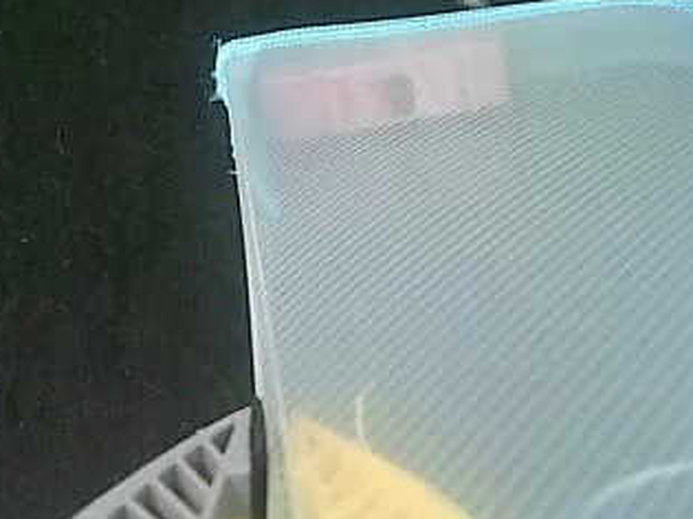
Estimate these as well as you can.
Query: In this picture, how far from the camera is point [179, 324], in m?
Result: About 0.254 metres.
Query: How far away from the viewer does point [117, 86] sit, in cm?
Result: About 24.6 centimetres.
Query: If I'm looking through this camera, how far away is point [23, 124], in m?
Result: About 0.246 metres.
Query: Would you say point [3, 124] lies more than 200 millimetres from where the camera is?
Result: Yep.
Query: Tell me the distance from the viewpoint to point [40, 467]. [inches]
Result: About 10.1 inches.
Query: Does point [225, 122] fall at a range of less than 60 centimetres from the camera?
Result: Yep.
